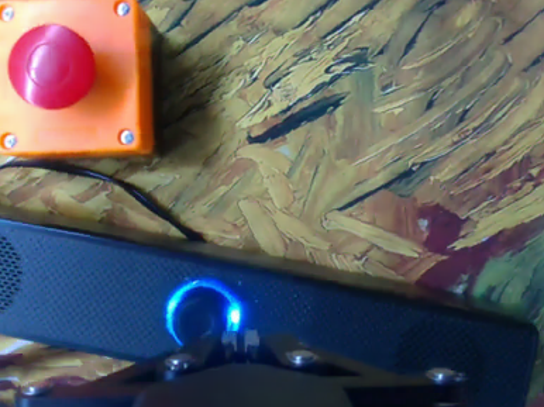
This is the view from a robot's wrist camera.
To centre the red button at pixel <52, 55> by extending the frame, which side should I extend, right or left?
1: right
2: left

2

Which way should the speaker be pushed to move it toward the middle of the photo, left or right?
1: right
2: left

1

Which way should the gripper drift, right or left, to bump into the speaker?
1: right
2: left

2

